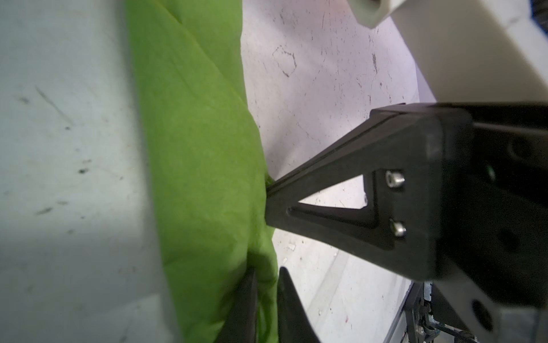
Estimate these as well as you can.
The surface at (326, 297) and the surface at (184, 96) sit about 16 centimetres from each other.
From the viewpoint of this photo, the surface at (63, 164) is 6 centimetres away.
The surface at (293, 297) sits 7 centimetres from the camera.
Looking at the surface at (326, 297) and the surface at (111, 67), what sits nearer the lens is the surface at (111, 67).
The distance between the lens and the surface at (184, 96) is 7 centimetres.
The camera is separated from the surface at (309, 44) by 16 centimetres.
